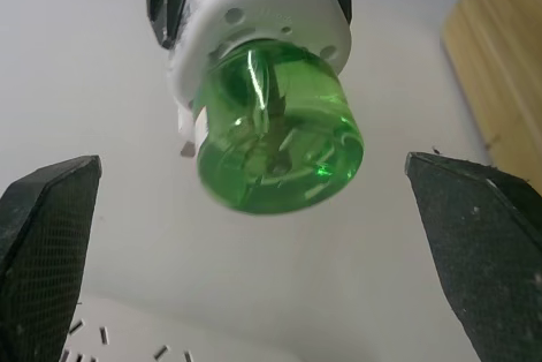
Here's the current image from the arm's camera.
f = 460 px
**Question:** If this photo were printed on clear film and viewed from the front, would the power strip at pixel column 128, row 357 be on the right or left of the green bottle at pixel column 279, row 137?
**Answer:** left

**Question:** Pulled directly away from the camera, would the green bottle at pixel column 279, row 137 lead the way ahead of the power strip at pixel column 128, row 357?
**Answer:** no

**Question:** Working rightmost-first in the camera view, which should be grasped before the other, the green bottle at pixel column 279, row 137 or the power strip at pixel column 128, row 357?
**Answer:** the green bottle

